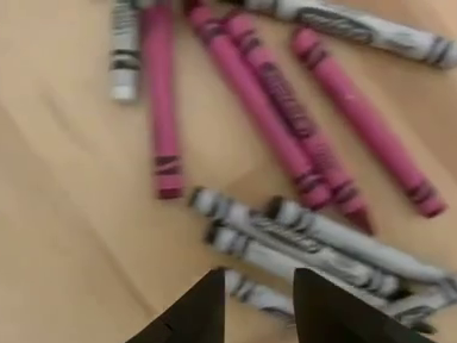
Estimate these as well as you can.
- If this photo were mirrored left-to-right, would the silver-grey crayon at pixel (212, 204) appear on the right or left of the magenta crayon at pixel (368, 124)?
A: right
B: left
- A
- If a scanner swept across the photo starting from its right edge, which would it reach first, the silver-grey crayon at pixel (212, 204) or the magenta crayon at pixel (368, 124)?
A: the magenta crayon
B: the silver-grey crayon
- A
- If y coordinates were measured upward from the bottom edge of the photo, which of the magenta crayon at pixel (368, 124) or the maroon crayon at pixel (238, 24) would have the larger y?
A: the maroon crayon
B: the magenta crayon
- A
